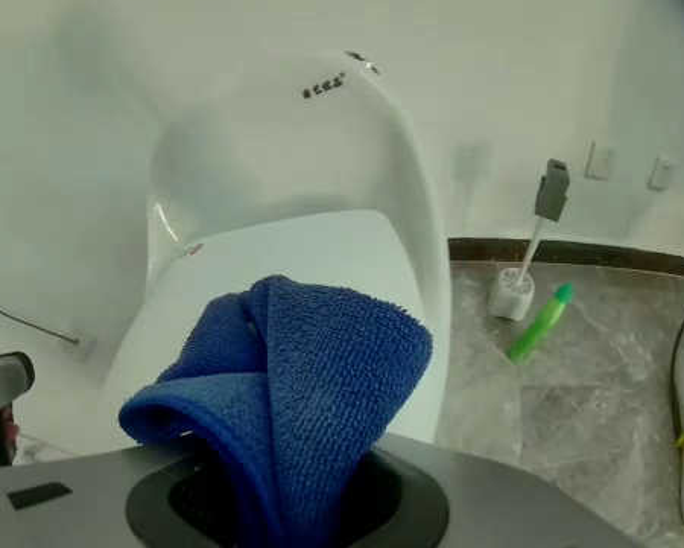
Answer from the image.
Between the point at column 313, row 137 and the cloth at column 292, row 385, which is at greater depth?
the point at column 313, row 137

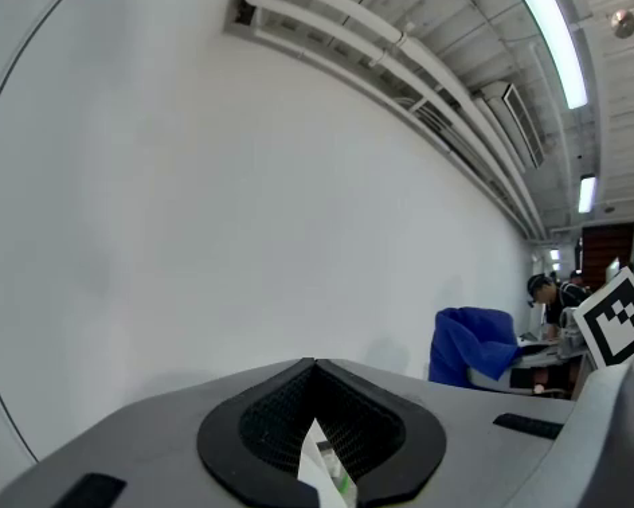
Between the blue cloth at column 473, row 342 and the point at column 395, row 85, which is at greater depth?
the point at column 395, row 85

